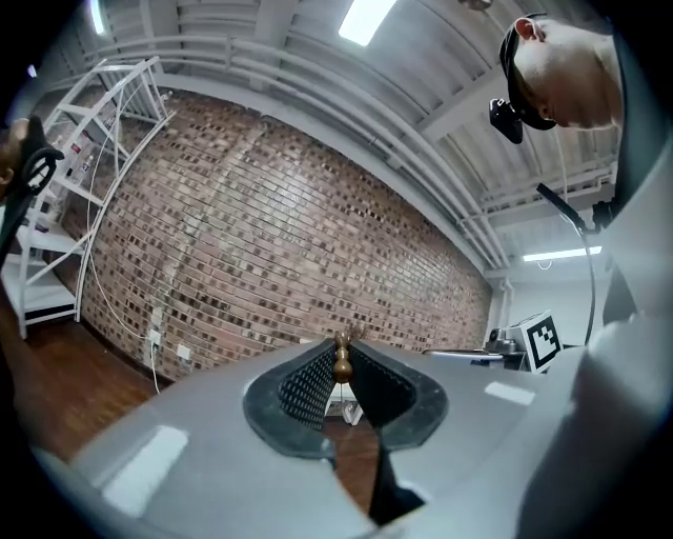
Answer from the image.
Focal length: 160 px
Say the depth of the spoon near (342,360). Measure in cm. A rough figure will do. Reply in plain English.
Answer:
Around 10 cm.
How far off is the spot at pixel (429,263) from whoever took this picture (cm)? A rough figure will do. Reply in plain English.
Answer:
Roughly 171 cm.
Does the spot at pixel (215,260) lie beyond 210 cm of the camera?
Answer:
no
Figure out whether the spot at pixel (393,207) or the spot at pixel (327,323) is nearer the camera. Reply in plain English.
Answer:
The nearer one is the spot at pixel (327,323).
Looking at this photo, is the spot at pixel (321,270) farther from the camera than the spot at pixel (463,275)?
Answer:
no
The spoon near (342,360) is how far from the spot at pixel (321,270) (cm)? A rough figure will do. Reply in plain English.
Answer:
About 109 cm apart.
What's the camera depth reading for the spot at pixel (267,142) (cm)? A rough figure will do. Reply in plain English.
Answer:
105 cm from the camera.
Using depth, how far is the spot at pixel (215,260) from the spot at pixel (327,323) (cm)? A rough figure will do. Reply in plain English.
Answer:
Best guess: 91 cm.
